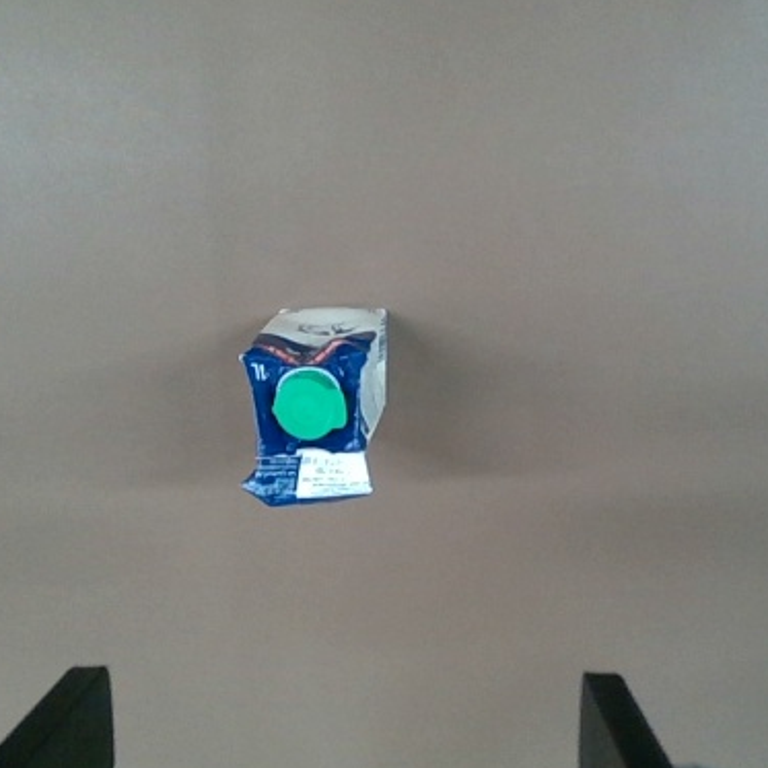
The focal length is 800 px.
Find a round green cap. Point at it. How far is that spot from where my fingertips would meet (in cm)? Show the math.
Where the fingertips would meet: at (354, 692), depth ≈ 16.4 cm
Round green cap: at (307, 400), depth ≈ 37.1 cm
Forward = object depth - fingertip depth = 37.1 - 16.4 = 20.7 cm
Right of the fingertips ≈ -3.5 cm
Down from the fingertips ≈ -6.1 cm
Distance = √(forward² + right² + down²) = √(20.7² + (-3.5)² + (-6.1)²) = 21.9 cm
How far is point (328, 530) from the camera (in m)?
0.593
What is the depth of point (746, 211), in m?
0.544
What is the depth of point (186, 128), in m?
0.530
